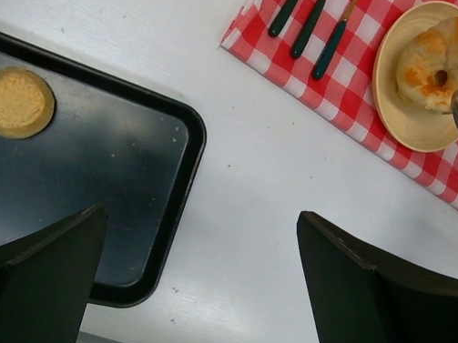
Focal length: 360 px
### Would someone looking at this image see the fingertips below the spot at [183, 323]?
No

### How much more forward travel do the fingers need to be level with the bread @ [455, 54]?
~293mm

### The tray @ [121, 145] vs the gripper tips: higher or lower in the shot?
Higher

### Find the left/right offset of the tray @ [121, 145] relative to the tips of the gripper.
98mm to the left

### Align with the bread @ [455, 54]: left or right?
Right

